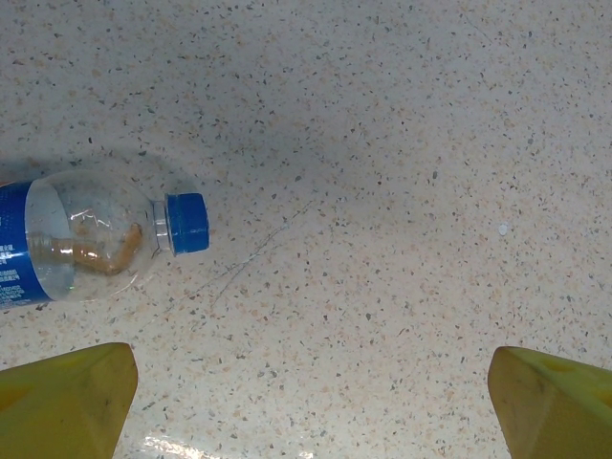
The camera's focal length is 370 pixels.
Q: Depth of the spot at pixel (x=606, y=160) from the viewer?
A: 286 mm
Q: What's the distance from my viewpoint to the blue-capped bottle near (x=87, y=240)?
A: 161 mm
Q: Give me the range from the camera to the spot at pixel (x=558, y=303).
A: 265 mm
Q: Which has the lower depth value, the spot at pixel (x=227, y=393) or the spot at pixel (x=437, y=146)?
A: the spot at pixel (x=227, y=393)
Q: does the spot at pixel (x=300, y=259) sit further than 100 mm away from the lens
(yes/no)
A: yes
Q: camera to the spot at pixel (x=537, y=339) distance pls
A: 259 mm
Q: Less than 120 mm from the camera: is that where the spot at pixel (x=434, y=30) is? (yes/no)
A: no
